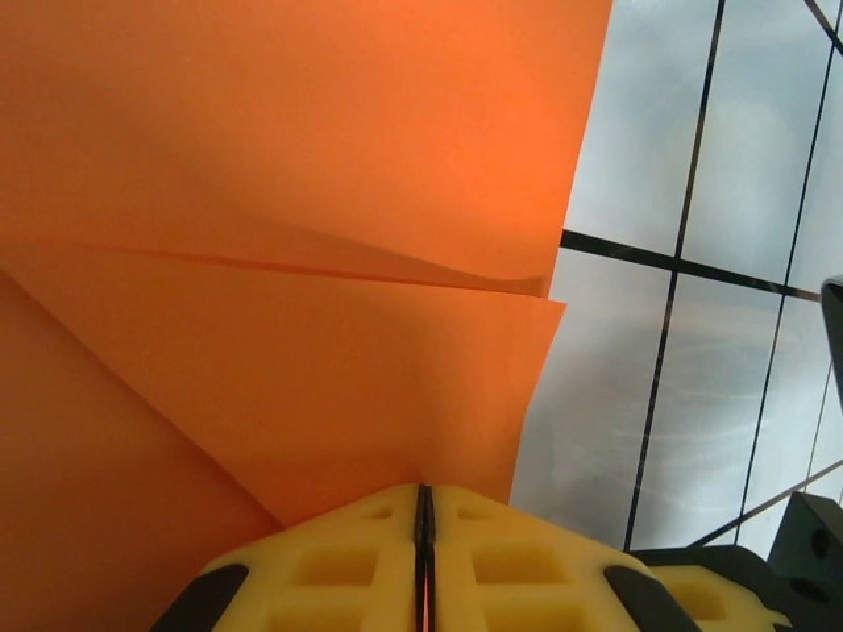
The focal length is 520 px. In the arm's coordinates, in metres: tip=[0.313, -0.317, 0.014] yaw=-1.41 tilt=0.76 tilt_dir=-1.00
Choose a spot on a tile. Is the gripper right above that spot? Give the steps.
Tile: pixel (584, 427)
Spot straight below the gripper: (411, 499)
Offset right in the image ≈ 0.057 m
Offset up in the image ≈ 0.000 m
Image right, in the arm's axes = (cos(yaw), sin(yaw)) = (cos(-1.41), sin(-1.41)) = (0.160, -0.987)
Image up, in the arm's axes = (-sin(yaw), cos(yaw)) = (0.987, 0.160)
Move = offset right × image right + offset up × image up = 0.057 × (0.160, -0.987) + 0.000 × (0.987, 0.160) = (0.009, -0.056) m
Goal = tip + move = (0.313, -0.317) + (0.009, -0.056) = (0.322, -0.373) m
Length of the move = √(0.009² + (-0.056)²) = 0.057 m
Lined up (within 0.02 m)? 0.057 ≥ 0.02, so no
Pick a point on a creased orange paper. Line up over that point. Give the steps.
Creased orange paper: pixel (282, 213)
Spot straight below the gripper: (411, 499)
Offset right in the image ≈ -0.023 m
Offset up in the image ≈ 0.052 m
Image right, in the arm's axes = (cos(yaw), sin(yaw)) = (cos(-1.41), sin(-1.41)) = (0.160, -0.987)
Image up, in the arm's axes = (-sin(yaw), cos(yaw)) = (0.987, 0.160)
Move = offset right × image right + offset up × image up = -0.023 × (0.160, -0.987) + 0.052 × (0.987, 0.160) = (0.048, 0.031) m
Goal = tip + move = (0.313, -0.317) + (0.048, 0.031) = (0.361, -0.286) m
Length of the move = √(0.048² + 0.031²) = 0.057 m
Lined up to begin with (within 0.02 m)? 0.057 ≥ 0.02, so no
